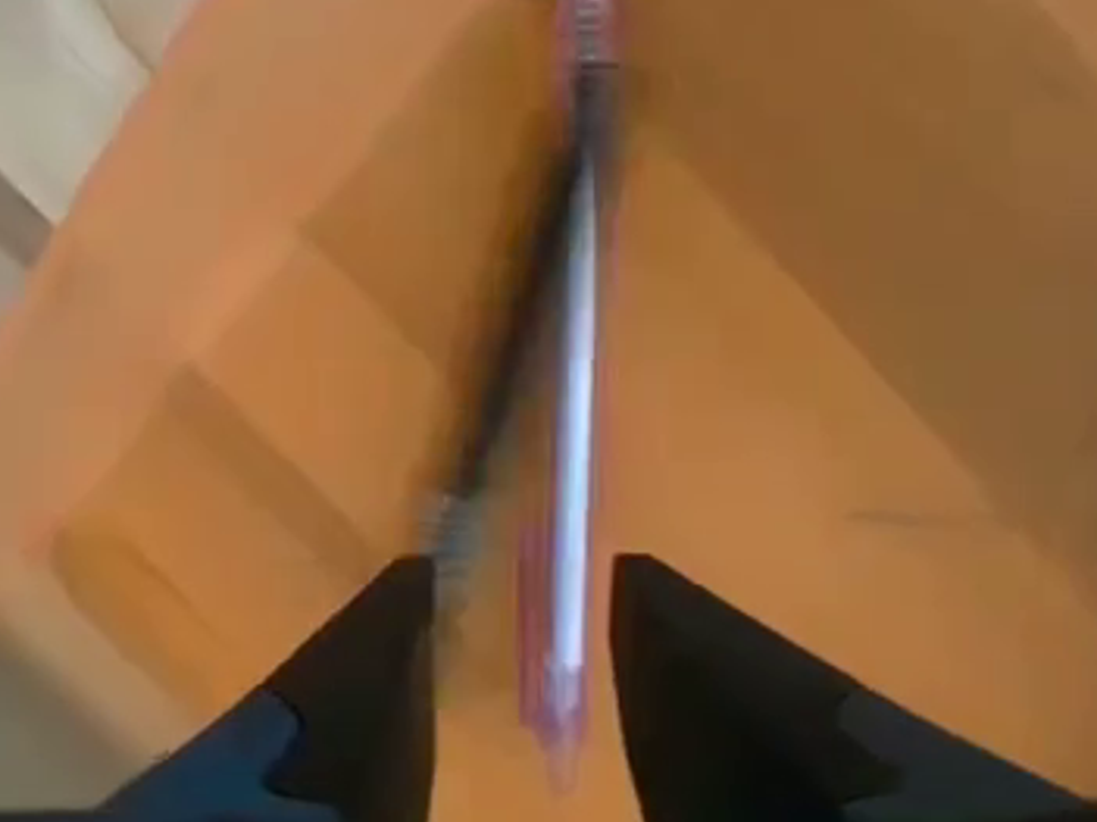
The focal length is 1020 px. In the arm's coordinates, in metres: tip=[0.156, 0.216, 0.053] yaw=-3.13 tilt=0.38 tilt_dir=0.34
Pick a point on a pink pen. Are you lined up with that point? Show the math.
Pink pen: at (573, 329)
Where the gripper would land: (644, 375)
Offset right in the image ≈ -0.011 m
Offset up in the image ≈ 0.006 m
Image right, in the arm's axes = (cos(yaw), sin(yaw)) = (cos(-3.13), sin(-3.13)) = (-1.000, -0.012)
Image up, in the arm's axes = (-sin(yaw), cos(yaw)) = (0.012, -1.000)
Move = offset right × image right + offset up × image up = -0.011 × (-1.000, -0.012) + 0.006 × (0.012, -1.000) = (0.011, -0.006) m
Target = tip + move = (0.156, 0.216) + (0.011, -0.006) = (0.167, 0.210) m
Distance to move = √(0.011² + (-0.006)²) = 0.013 m
Lined up (within 0.02 m)? 0.013 < 0.02, so yes
